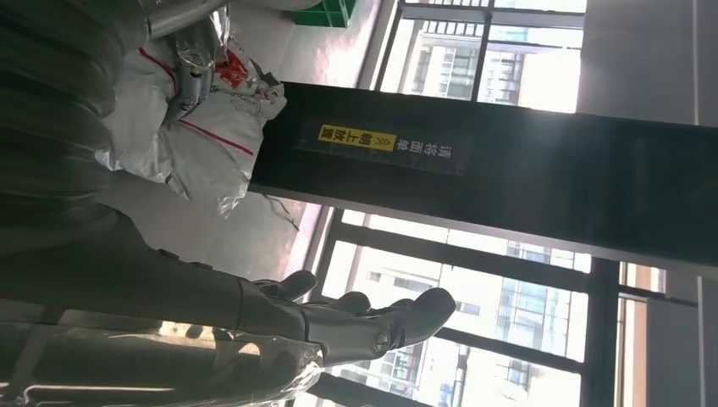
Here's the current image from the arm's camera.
<question>how far away is the spot at pixel (405, 100) from the camera in this shot</question>
<answer>0.410m</answer>
<question>Judging from the image, how far is the spot at pixel (577, 177) from the spot at pixel (526, 152)?</question>
<answer>0.053m</answer>
<question>If you measured straight from the spot at pixel (397, 163) to the spot at pixel (510, 124) with a ruler, what would you get?</question>
<answer>0.124m</answer>
<question>Estimate how far from the lens the spot at pixel (526, 152) is.</question>
<answer>0.366m</answer>
<question>What's the distance to the spot at pixel (397, 163) from the camera position?</question>
<answer>0.387m</answer>
<question>Judging from the image, how far is the spot at pixel (632, 221) from the spot at pixel (470, 175)?</question>
<answer>0.150m</answer>
